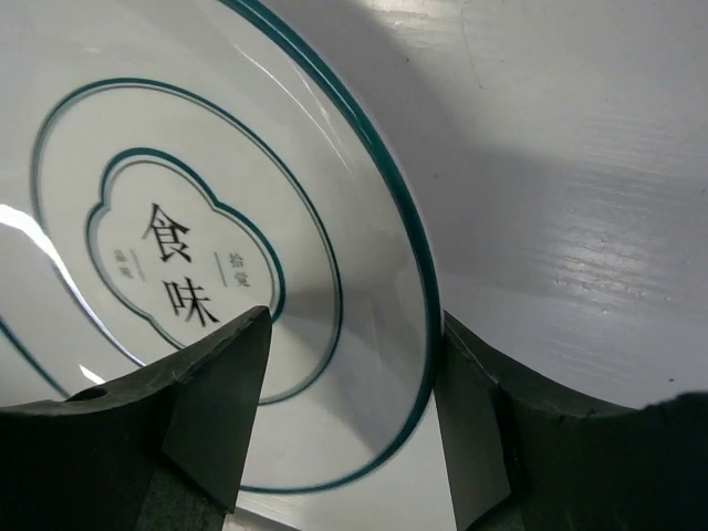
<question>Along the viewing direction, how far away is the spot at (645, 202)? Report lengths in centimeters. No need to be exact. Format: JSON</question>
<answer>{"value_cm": 13}</answer>
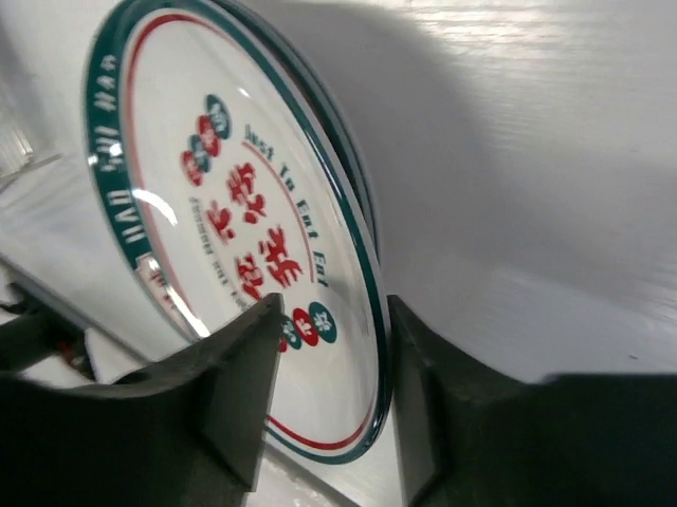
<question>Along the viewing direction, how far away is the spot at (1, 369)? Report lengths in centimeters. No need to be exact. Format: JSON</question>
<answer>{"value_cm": 46}</answer>
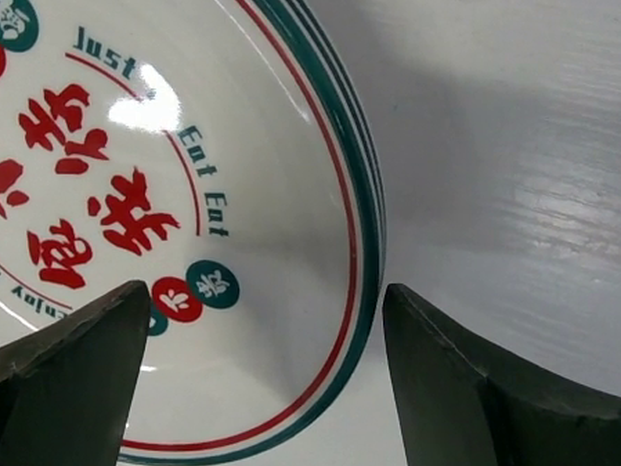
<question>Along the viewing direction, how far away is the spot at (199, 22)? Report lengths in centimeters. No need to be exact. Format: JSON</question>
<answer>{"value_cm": 12}</answer>
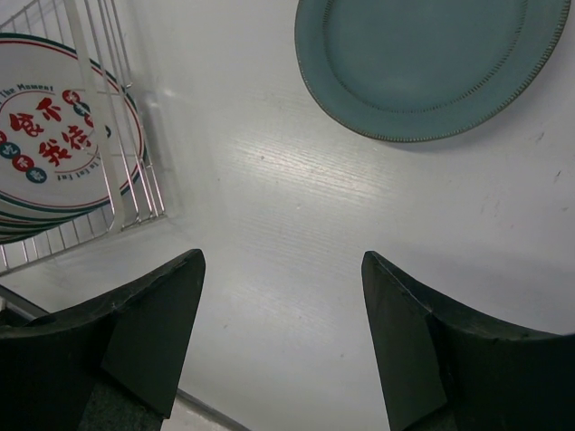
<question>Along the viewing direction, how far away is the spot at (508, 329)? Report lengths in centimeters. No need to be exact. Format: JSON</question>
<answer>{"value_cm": 7}</answer>
